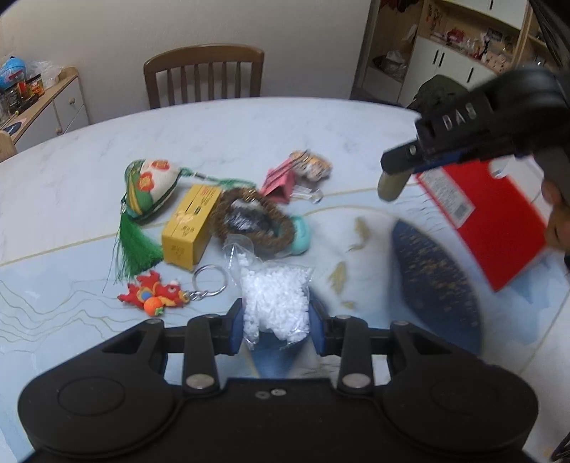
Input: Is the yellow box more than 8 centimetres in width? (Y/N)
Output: N
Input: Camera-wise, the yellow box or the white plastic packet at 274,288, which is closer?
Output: The white plastic packet
